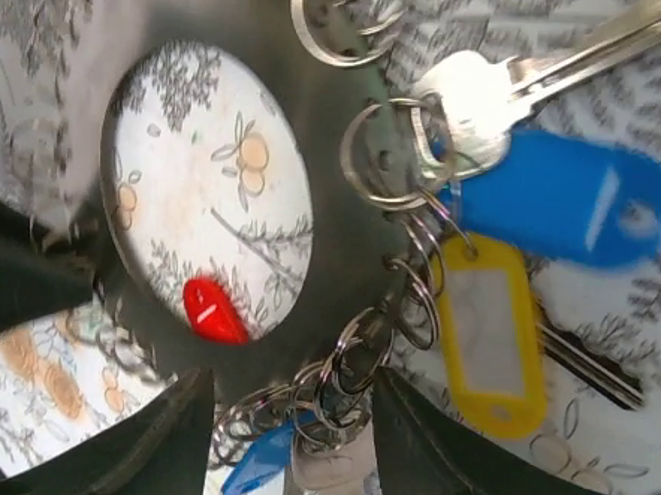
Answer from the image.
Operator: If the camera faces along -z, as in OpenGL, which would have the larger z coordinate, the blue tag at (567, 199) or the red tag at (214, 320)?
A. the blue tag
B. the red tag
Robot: A
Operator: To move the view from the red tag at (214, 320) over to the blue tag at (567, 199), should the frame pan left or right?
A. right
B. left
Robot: A
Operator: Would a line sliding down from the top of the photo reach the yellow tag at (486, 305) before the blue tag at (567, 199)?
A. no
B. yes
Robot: A
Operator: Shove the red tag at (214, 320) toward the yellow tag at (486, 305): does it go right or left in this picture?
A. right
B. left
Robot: A
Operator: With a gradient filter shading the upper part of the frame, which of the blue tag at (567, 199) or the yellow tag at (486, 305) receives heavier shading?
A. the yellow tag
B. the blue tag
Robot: B
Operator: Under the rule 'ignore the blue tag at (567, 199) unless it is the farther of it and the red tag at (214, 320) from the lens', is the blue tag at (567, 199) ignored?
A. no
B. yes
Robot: B
